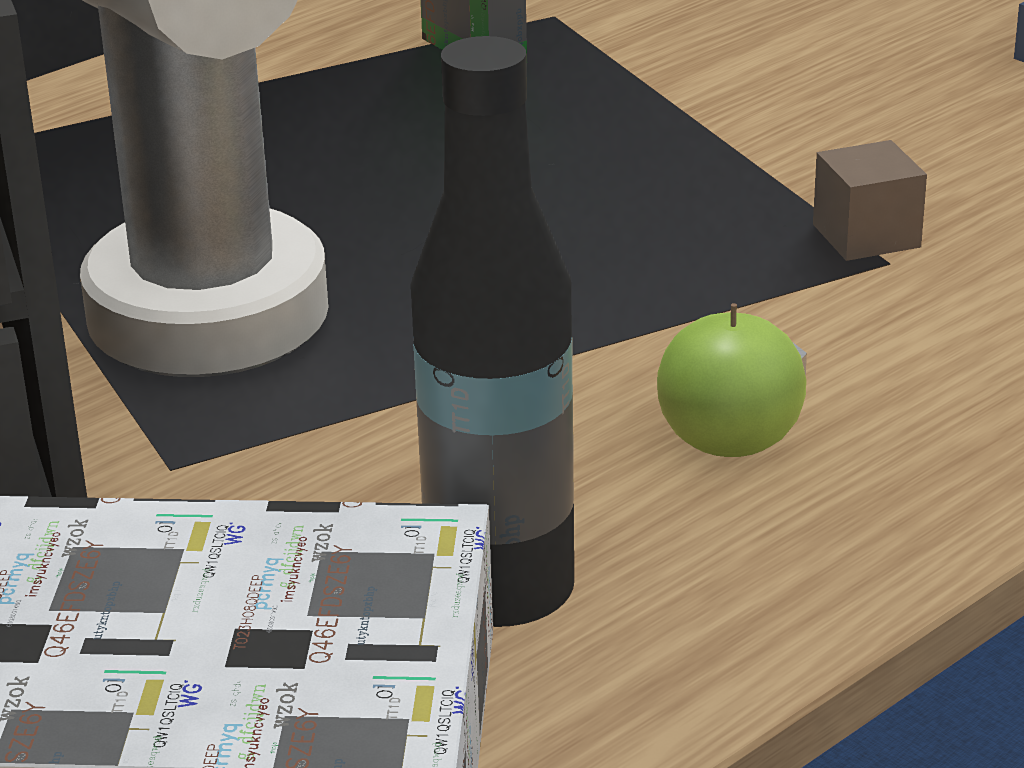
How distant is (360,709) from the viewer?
77.5 cm

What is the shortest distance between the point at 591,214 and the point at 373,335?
0.160 metres

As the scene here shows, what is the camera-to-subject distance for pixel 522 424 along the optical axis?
34.02 inches

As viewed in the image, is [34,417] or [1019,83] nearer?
[34,417]

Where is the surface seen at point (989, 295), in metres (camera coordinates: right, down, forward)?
(0.231, -0.043, 1.123)

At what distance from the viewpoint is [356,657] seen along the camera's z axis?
79.9 centimetres

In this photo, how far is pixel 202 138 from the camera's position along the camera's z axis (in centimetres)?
103.5

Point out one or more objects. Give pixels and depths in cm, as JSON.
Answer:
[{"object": "bottle", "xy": [497, 338], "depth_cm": 84.2}]

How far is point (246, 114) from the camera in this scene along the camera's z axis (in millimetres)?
1045

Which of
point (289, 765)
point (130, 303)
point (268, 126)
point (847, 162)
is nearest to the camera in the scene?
point (289, 765)

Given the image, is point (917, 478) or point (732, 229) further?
point (732, 229)

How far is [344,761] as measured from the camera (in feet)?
2.471

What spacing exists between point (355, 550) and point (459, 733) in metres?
0.110

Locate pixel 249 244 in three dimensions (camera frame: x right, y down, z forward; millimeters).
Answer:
(-122, -65, 1075)

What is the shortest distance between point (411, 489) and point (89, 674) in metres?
0.231

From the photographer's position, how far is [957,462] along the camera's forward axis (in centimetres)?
100.2

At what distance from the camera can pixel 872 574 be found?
3.069 feet

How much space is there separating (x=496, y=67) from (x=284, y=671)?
221mm
